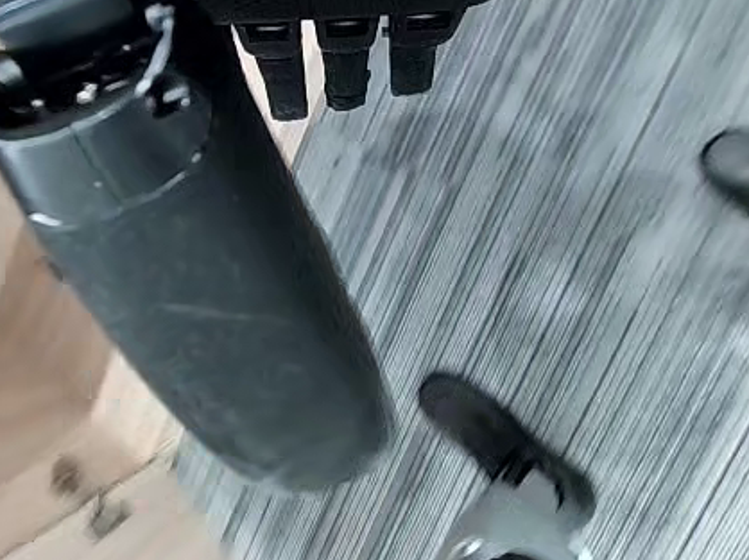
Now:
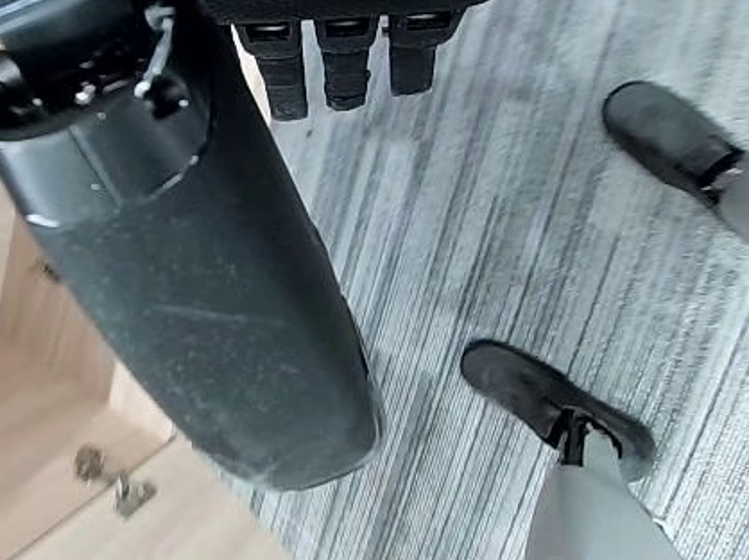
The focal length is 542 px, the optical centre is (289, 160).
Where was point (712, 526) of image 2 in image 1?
out of view
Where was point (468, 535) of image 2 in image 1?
out of view
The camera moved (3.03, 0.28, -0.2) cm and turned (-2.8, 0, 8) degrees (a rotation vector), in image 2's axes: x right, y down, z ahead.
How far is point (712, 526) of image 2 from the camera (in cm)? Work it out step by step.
In image 1: out of view, so can't triangulate
Depth by eye ≈ 51.7 cm
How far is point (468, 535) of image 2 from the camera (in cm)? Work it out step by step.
In image 1: out of view, so can't triangulate
Depth by eye ≈ 61.0 cm
